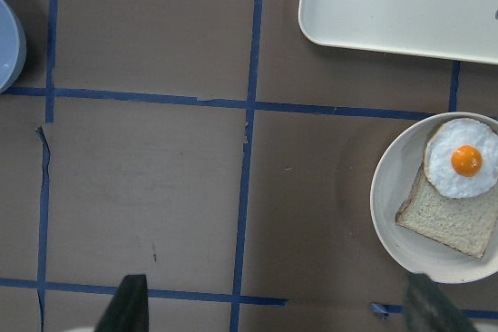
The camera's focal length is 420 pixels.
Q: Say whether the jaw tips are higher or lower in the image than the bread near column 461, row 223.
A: lower
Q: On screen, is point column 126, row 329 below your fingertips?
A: yes
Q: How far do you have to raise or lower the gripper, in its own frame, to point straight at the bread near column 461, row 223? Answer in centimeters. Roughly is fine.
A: 8 centimeters down
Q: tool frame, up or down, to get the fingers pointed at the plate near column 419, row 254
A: down
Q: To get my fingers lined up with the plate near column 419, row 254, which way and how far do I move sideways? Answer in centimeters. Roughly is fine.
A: 20 centimeters to the right
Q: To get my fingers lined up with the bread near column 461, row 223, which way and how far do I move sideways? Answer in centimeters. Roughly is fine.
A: 25 centimeters to the right
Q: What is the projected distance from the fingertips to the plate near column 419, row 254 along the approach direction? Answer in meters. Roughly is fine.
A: 0.33 meters
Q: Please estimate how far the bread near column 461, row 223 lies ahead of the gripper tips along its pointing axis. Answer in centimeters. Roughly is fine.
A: 32 centimeters
